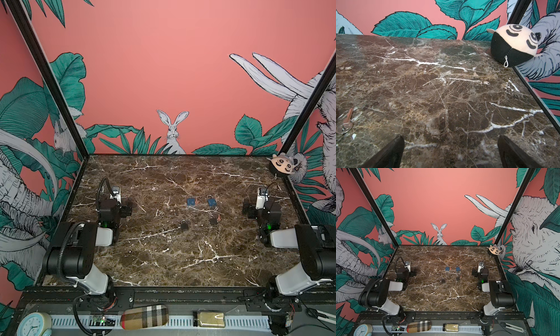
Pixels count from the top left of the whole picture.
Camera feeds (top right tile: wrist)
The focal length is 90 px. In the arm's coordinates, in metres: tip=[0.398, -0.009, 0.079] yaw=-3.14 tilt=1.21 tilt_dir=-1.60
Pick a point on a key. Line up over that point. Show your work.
Key: pixel (344, 126)
Spot straight below the gripper: (445, 154)
Gap right in the picture ≈ -0.166 m
Gap up in the picture ≈ 0.033 m
Picture right, in the arm's axes = (cos(yaw), sin(yaw)) = (cos(-3.14), sin(-3.14)) = (-1.000, -0.002)
Picture up, in the arm's axes = (-sin(yaw), cos(yaw)) = (0.002, -1.000)
Move = gap right × picture right + gap up × picture up = -0.166 × (-1.000, -0.002) + 0.033 × (0.002, -1.000) = (0.166, -0.033) m
New position = tip + move = (0.398, -0.009) + (0.166, -0.033) = (0.564, -0.042) m
Length of the move = √(0.166² + (-0.033)²) = 0.169 m
Lined up before moving (within 0.02 m)? 0.169 ≥ 0.02, so no
